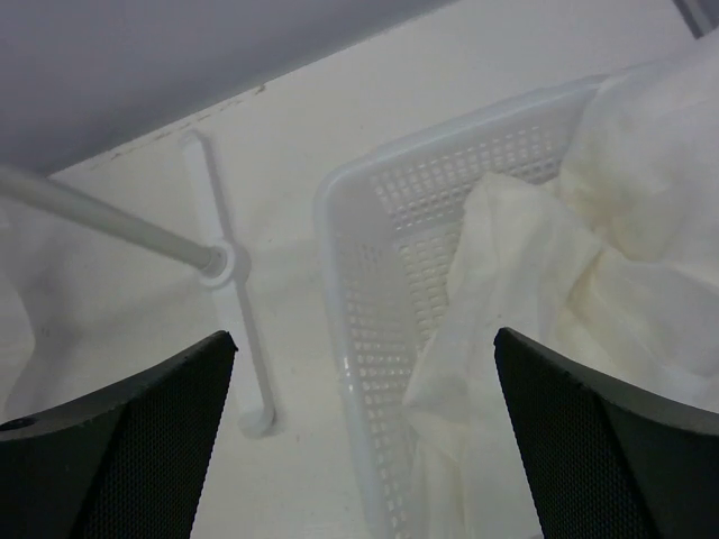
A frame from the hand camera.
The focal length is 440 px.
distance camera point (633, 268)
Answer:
28.6 centimetres
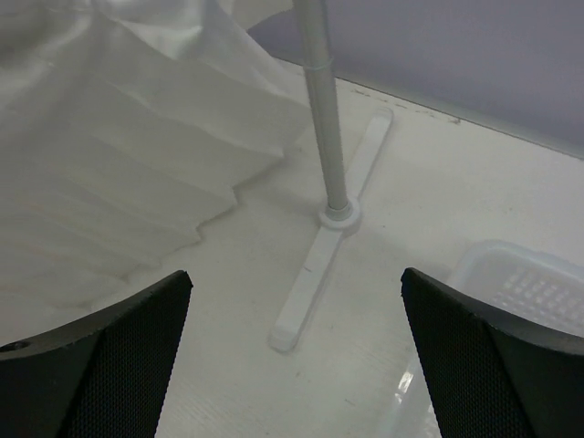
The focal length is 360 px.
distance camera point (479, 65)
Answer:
49.1 centimetres
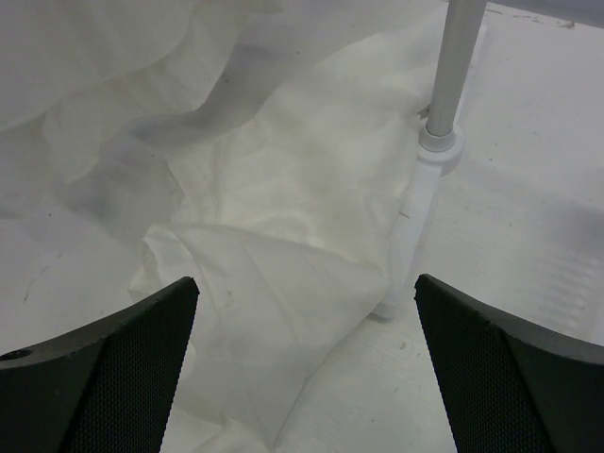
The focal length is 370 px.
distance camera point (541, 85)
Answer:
40.5 centimetres
